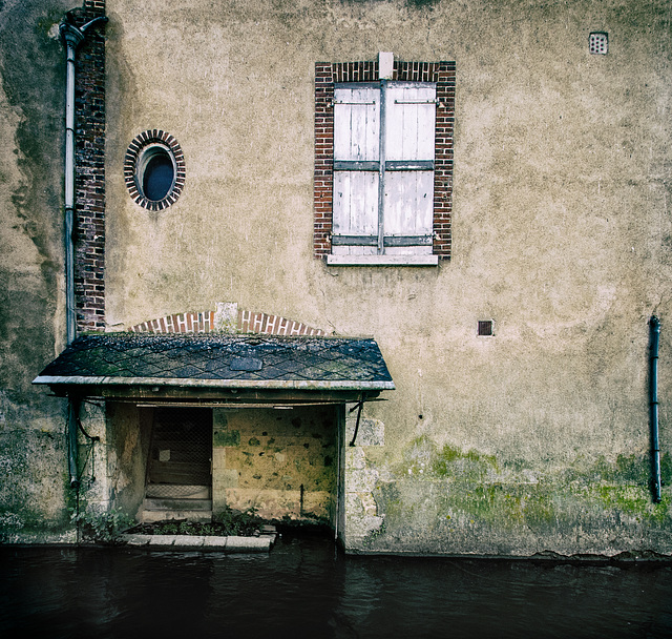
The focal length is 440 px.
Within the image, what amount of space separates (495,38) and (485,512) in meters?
5.63

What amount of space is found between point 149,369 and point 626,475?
18.6ft

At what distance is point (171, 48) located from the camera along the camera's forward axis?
5.31m

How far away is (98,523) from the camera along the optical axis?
5.36m

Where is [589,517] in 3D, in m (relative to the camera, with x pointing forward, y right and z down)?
(5.23, 3.03, 2.36)

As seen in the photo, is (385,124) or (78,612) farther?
(385,124)

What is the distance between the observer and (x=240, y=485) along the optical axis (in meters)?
6.16

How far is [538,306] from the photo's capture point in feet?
17.5

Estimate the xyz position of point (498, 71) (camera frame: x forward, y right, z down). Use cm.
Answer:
(522, 193, -295)

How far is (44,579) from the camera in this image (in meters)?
4.80

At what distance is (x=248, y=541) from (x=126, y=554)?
146cm

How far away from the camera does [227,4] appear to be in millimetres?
5258

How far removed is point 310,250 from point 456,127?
230 centimetres

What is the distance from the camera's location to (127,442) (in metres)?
5.86

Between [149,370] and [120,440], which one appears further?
[120,440]

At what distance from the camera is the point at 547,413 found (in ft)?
17.4

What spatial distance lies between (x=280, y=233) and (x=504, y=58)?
3380mm

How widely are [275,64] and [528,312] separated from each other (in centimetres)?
428

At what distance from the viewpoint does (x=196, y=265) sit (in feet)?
17.7

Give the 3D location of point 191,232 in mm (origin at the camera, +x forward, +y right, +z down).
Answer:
(5387, -1775, -1065)

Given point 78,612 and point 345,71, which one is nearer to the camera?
point 78,612
